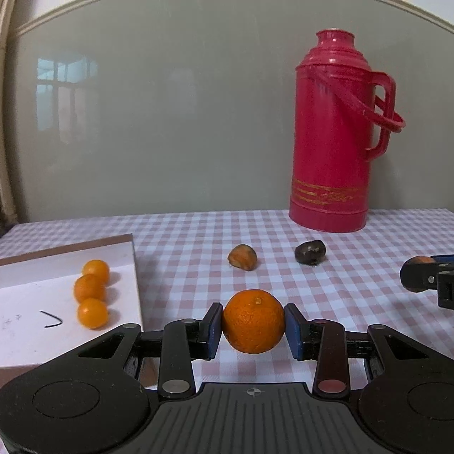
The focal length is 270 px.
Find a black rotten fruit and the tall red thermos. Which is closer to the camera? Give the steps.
Black rotten fruit: at (310, 251), depth ≈ 33.6 cm
Tall red thermos: at (337, 142), depth ≈ 38.5 cm
Compare the depths: 33.6 < 38.5
Closer to the camera: black rotten fruit
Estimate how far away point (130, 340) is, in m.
0.08
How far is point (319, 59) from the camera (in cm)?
34.3
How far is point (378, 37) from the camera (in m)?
0.41
